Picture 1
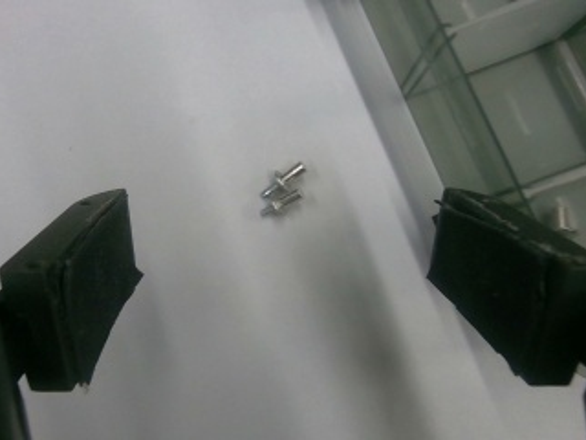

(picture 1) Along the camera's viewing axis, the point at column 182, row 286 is 14.3 centimeters out.
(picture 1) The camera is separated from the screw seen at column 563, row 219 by 15.0 centimeters.
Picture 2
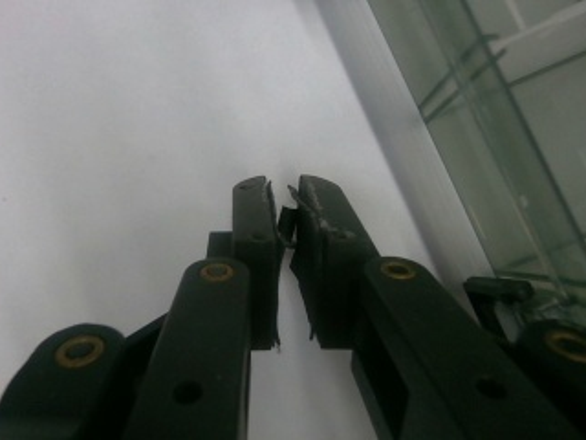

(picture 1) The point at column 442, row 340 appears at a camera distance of 14.4 centimeters.
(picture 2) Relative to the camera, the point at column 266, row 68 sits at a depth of 11.7 centimeters.
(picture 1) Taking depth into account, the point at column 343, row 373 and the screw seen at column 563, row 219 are 9.5 centimeters apart.
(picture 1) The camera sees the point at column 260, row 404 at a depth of 14.0 centimeters.
